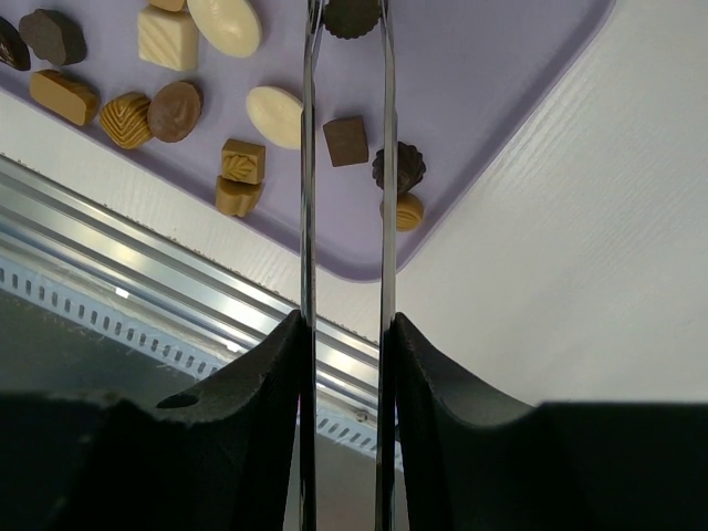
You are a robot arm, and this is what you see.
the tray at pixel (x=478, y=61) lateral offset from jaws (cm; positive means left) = -6.2
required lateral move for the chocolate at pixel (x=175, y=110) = left
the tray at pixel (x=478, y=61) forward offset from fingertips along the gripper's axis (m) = 0.130
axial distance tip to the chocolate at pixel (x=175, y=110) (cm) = 12.9
